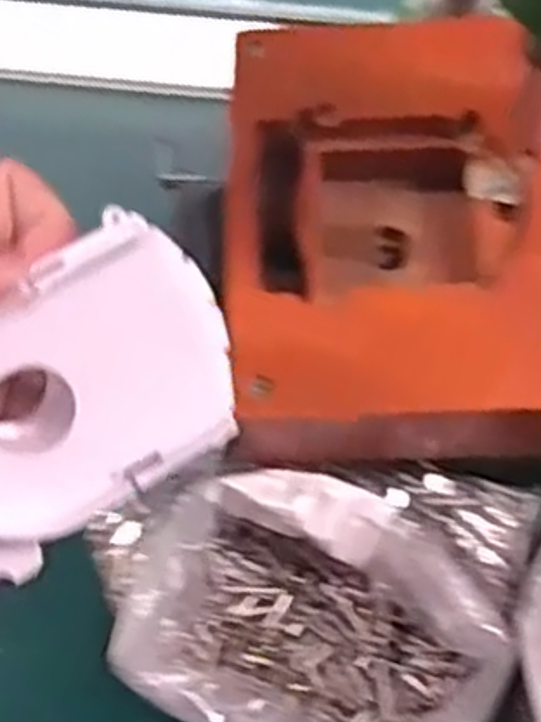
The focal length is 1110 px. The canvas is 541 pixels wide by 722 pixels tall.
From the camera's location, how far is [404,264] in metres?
0.395

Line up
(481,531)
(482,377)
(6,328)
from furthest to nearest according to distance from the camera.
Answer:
(481,531)
(482,377)
(6,328)

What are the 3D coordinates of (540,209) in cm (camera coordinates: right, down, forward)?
(8.9, -5.0, 36.4)

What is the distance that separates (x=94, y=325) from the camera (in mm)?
282

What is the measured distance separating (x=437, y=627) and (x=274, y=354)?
0.348 feet

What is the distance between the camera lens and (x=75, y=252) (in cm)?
27.3

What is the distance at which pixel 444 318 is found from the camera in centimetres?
35.2

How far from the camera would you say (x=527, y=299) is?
0.350 m

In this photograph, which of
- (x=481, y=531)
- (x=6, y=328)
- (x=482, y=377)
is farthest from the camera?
(x=481, y=531)

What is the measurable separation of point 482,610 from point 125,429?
140 millimetres

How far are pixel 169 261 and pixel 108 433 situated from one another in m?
0.048

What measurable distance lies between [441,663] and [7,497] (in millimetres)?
159

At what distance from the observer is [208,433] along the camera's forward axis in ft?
0.992

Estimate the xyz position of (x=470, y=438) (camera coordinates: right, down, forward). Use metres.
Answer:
(0.068, 0.026, 0.372)

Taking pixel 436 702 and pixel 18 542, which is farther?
pixel 436 702

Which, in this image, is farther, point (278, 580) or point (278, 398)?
point (278, 580)

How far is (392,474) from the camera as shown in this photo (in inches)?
15.02

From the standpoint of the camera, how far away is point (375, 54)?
1.315ft

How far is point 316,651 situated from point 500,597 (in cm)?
6.4

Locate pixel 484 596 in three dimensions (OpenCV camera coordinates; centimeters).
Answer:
(7.1, 7.8, 36.2)

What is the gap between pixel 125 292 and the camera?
0.284 m

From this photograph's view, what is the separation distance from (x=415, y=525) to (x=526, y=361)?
0.066m

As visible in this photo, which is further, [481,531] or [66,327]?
[481,531]
